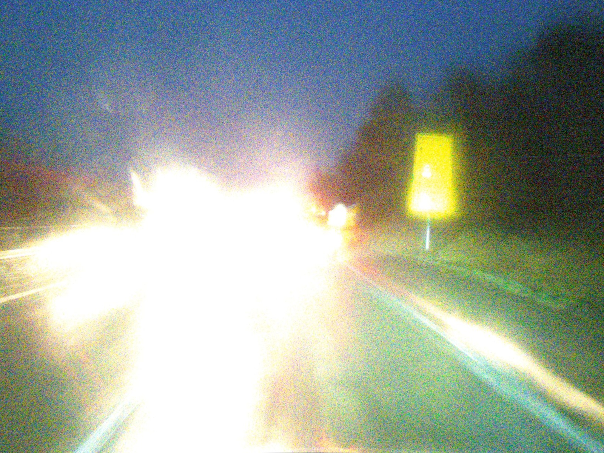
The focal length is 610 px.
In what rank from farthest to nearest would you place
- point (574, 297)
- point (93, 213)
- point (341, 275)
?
point (93, 213) → point (341, 275) → point (574, 297)

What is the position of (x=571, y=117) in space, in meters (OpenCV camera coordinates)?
(9.56, -3.67, 21.47)

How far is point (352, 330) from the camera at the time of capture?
8.70 m

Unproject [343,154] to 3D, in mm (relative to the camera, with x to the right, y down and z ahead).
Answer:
(4330, -7102, 63513)

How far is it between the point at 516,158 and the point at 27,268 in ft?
64.6

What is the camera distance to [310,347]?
766 centimetres

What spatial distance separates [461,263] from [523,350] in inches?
638

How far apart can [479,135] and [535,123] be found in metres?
4.80

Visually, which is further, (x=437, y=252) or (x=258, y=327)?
(x=437, y=252)

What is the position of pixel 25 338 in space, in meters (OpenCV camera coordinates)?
(-3.64, 1.40, 8.11)

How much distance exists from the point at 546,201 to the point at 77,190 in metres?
22.4

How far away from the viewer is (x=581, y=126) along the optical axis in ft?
69.5

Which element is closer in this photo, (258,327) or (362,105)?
(258,327)

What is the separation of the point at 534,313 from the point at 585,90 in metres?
14.5

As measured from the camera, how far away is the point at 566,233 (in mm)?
19172

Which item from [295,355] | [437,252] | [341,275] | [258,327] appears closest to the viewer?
[295,355]

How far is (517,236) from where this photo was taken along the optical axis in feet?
72.3

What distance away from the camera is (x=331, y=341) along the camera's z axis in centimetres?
792

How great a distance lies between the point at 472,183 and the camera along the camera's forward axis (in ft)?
92.9

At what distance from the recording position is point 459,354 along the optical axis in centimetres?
743

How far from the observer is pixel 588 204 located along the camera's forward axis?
19.4 m

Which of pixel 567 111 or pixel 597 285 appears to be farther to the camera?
pixel 567 111

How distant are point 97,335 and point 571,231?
15.4m
